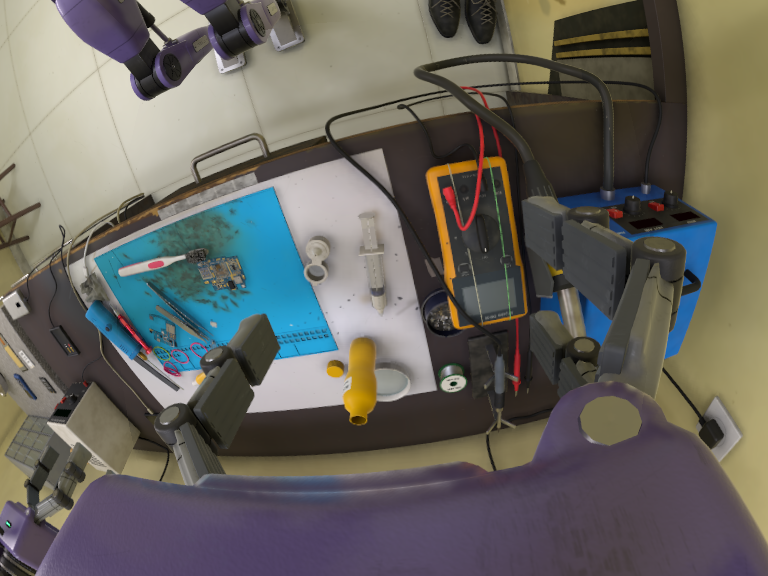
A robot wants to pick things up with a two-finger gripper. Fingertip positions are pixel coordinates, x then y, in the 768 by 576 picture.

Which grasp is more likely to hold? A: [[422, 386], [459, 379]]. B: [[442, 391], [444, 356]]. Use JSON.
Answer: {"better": "B", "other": "finger_hits_object"}

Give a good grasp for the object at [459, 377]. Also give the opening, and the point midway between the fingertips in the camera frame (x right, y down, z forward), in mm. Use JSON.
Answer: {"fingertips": [[432, 378], [470, 369]], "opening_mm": 64, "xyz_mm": [110, 141, 536]}

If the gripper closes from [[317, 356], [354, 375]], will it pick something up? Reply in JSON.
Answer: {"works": true}

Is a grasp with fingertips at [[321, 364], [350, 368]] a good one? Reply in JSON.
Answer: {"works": true}

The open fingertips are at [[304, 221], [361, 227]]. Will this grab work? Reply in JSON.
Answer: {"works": false, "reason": "misses"}

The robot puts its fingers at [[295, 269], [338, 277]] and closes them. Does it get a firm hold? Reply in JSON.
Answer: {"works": true}

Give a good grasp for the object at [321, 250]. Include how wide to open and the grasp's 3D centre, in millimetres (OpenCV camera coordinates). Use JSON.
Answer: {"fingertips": [[298, 257], [337, 264]], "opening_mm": 51, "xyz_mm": [-82, -34, 420]}

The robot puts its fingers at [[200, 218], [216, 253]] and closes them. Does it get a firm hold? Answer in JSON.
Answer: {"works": false, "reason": "slips"}

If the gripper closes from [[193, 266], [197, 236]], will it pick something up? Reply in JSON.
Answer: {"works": true}

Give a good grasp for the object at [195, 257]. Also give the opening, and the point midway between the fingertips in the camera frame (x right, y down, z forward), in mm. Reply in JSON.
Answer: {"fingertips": [[193, 240], [204, 265]], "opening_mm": 39, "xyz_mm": [-250, -47, 412]}

